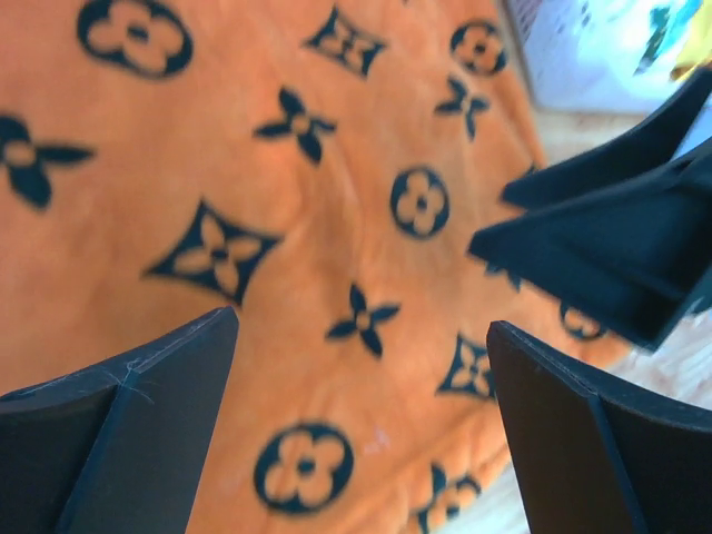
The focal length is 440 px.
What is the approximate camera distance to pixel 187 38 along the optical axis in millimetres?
262

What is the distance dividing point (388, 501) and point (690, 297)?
21.2 cm

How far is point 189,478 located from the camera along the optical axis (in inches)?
4.54

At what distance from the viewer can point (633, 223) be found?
0.513 ft

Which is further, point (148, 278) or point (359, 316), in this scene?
point (359, 316)

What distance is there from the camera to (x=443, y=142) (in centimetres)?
35.1

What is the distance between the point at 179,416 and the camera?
0.354 feet

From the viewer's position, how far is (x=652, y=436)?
6.5 centimetres

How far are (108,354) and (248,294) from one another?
0.250 ft

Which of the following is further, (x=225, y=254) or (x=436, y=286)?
(x=436, y=286)

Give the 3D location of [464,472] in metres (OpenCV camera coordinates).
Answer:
(0.074, 0.147, 0.316)

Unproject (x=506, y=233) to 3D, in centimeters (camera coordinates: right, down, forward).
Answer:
(6.0, -1.6, 18.1)

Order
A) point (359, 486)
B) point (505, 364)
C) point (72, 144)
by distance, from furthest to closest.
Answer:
1. point (359, 486)
2. point (72, 144)
3. point (505, 364)

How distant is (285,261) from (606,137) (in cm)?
46.1

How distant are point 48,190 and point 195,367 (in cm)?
15.5

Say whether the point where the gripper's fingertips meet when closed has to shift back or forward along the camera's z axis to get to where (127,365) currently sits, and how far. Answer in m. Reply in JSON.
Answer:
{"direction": "back", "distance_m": 0.056}

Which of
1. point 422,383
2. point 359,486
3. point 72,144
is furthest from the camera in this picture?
point 422,383

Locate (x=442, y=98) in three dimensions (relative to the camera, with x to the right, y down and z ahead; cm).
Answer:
(6.6, -14.3, 35.8)

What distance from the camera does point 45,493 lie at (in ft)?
0.21

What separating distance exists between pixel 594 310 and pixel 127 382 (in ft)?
0.53

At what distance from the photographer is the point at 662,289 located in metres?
0.16

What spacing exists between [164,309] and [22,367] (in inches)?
2.50

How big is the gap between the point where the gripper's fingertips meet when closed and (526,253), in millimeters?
79

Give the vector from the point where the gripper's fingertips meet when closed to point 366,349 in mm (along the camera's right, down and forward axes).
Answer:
(3, 34, 140)

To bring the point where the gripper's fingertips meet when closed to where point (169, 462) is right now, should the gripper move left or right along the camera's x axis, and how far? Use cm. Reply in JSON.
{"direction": "left", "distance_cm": 4.6}

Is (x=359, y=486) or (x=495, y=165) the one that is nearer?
(x=359, y=486)

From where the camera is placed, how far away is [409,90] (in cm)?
34.4
